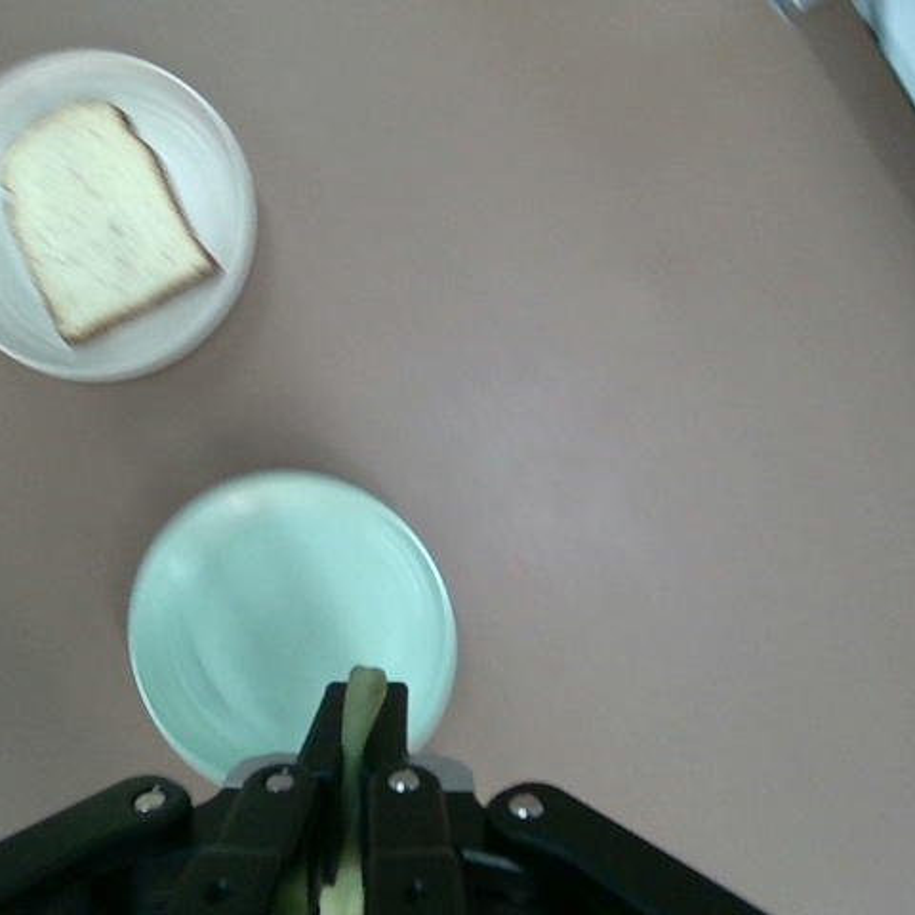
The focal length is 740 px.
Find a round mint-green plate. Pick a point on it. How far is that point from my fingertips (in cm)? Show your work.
Where the fingertips would meet: at (367, 729), depth ≈ 16.4 cm
Round mint-green plate: at (286, 580), depth ≈ 46.4 cm
Forward = object depth − fingertip depth = 46.4 − 16.4 = 30.0 cm
Right of the fingertips ≈ -7.1 cm
Down from the fingertips ≈ 1.6 cm
Distance = √(forward² + right² + down²) = √(30.0² + (-7.1)² + 1.6²) = 30.9 cm
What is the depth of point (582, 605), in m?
0.47
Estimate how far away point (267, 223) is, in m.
0.47
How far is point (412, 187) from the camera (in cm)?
46.8
